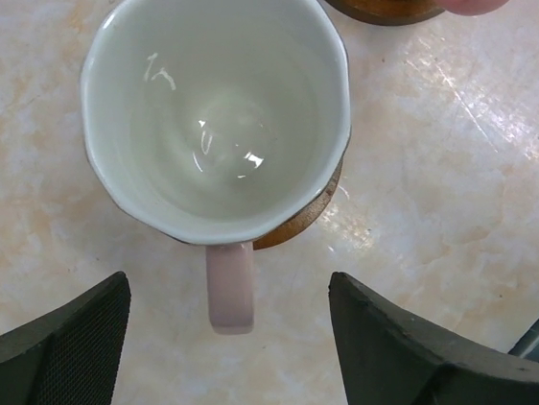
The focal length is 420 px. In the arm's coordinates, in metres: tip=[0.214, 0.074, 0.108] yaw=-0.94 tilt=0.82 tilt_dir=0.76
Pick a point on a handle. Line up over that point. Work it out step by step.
Handle: pixel (229, 258)
Where the gripper would land: (229, 284)
Error right in the image ≈ 0.001 m
Error up in the image ≈ 0.010 m
Image right, in the arm's axes = (cos(yaw), sin(yaw)) = (cos(-0.94), sin(-0.94)) = (0.590, -0.808)
Image up, in the arm's axes = (-sin(yaw), cos(yaw)) = (0.808, 0.590)
Move = error right × image right + error up × image up = 0.001 × (0.590, -0.808) + 0.010 × (0.808, 0.590) = (0.009, 0.005) m
New position = tip + move = (0.214, 0.074) + (0.009, 0.005) = (0.223, 0.079) m
Distance to move = √(0.009² + 0.005²) = 0.010 m
Lined up already (within 0.02 m)? 0.010 < 0.02, so yes
